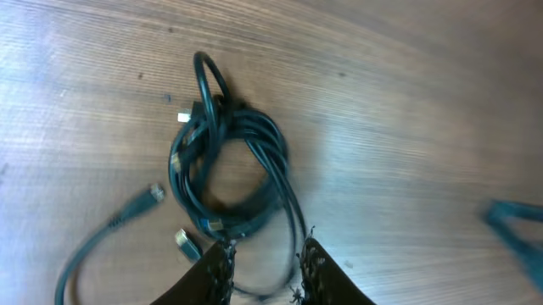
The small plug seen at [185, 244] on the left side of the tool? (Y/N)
Y

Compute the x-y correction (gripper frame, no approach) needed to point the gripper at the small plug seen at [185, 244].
3.0 in left, 4.2 in down

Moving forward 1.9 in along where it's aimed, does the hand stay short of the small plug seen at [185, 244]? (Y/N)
Y

